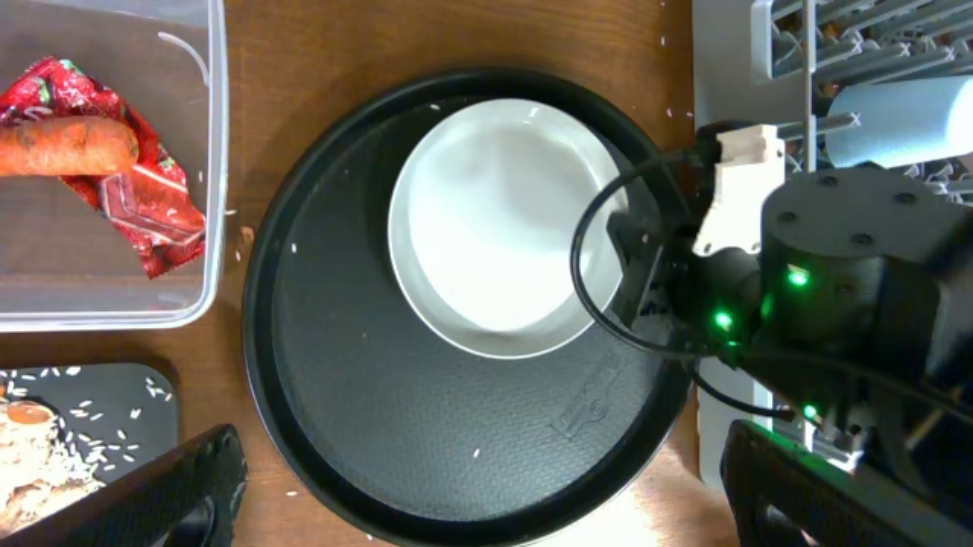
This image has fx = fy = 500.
Left or right: which way must the jaws travel to line up with the carrot near <82, 145>? left
Is the round black tray near <458, 448> inside 700 mm of the manipulator's finger tips? Yes.
depth from camera for the red wrapper
In millimetres, please. No need to be exact. Leave out the unit. 292
Measure the sideways offset of the red wrapper from the jaws. In millimetres, please. No need to be exact. left by 207
